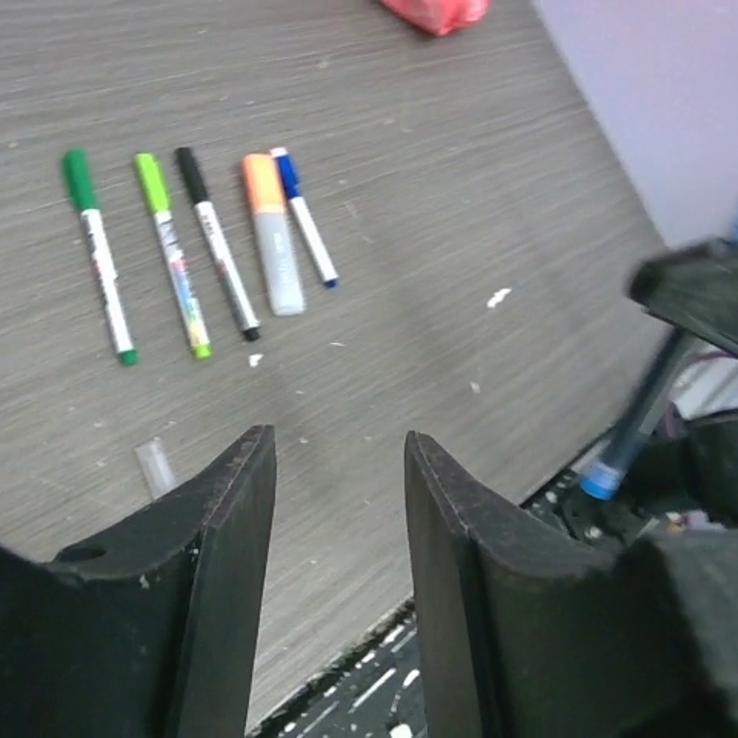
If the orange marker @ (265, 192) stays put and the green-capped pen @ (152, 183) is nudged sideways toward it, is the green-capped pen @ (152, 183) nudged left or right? right
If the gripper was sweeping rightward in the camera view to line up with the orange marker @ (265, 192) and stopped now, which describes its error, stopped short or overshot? overshot
